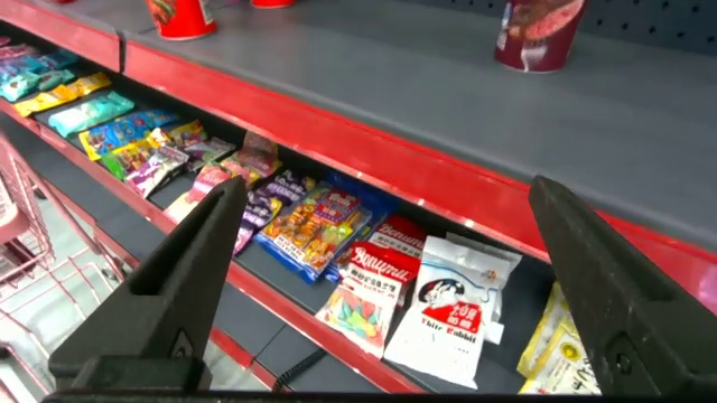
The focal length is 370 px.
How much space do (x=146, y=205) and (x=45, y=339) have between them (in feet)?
2.226

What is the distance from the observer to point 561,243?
0.354ft

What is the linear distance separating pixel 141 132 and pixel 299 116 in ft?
2.936

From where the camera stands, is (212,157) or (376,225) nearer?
(376,225)

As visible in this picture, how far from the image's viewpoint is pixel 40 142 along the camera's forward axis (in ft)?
5.537

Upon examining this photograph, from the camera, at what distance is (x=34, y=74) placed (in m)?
1.255

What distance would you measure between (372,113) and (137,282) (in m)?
0.237

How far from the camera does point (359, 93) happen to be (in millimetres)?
321

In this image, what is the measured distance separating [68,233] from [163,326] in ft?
5.859

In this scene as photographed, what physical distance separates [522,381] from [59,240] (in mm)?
1693

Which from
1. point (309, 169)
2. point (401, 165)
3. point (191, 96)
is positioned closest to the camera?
point (401, 165)

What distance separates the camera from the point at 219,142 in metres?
0.998

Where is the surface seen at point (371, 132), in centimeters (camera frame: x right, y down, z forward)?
(0.9, -5.6, 28.4)

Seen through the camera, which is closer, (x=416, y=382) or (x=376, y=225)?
(x=416, y=382)

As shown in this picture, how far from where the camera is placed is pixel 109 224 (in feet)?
4.348

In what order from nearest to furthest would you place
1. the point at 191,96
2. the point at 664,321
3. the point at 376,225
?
the point at 664,321 → the point at 191,96 → the point at 376,225

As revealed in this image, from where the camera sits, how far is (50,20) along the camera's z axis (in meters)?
0.535

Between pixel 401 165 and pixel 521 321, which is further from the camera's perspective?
pixel 521 321

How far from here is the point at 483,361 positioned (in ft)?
1.846

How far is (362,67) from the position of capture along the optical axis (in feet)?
1.202

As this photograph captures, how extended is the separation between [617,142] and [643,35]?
0.728 ft

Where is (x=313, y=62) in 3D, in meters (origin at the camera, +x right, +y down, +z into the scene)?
(-0.047, -0.147, 0.377)

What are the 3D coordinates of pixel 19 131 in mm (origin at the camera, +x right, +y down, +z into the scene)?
(-1648, -360, 1780)
